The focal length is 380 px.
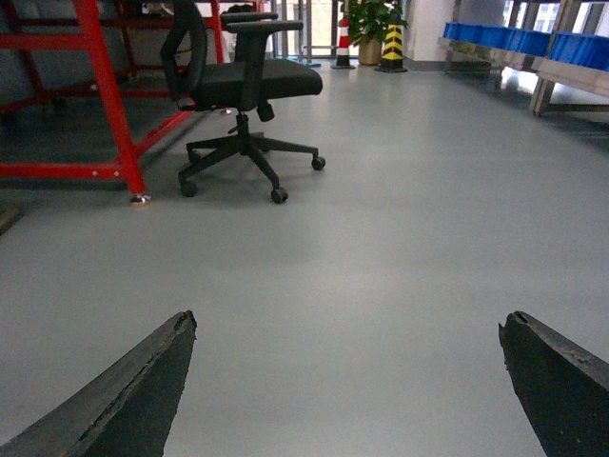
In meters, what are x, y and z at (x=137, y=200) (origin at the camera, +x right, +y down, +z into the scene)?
(-0.663, -0.141, 1.458)

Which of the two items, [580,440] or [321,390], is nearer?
[580,440]

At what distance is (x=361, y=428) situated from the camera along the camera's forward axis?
2.273ft

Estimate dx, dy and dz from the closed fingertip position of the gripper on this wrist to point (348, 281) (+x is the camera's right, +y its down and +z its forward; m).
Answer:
(0.095, 0.099, 0.951)

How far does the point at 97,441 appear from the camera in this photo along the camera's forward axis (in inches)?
2.60

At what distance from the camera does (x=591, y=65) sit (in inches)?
76.50

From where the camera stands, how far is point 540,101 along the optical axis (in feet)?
8.161

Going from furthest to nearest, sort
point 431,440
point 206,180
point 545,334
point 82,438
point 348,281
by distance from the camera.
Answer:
point 206,180 > point 348,281 > point 431,440 > point 545,334 > point 82,438

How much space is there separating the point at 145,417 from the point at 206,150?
6.569 feet

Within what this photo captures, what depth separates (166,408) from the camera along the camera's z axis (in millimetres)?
88

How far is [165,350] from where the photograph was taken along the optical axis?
8.5 centimetres

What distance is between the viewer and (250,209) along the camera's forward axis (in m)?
1.415

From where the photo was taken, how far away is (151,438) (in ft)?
0.270

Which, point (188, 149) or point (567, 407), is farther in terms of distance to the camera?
point (188, 149)

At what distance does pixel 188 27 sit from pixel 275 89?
1.095 feet

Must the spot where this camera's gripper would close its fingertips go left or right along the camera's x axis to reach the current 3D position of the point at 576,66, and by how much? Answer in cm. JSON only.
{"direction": "right", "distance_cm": 139.4}

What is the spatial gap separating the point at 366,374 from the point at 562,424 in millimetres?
758

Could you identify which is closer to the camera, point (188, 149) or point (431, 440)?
point (431, 440)

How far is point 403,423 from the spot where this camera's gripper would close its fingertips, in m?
0.701

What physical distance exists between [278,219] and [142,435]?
1.277 meters

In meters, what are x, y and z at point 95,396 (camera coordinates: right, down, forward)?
(-0.040, 0.030, 0.071)

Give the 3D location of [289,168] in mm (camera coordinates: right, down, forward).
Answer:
(-97, -313, 1753)

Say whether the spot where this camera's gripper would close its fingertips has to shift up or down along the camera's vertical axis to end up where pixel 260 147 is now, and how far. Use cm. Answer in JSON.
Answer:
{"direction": "up", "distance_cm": 41.3}

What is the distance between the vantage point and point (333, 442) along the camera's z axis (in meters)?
0.672

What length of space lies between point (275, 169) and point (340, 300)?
36.73 inches

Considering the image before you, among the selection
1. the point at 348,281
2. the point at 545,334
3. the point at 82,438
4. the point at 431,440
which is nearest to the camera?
the point at 82,438

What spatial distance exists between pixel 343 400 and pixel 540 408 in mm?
715
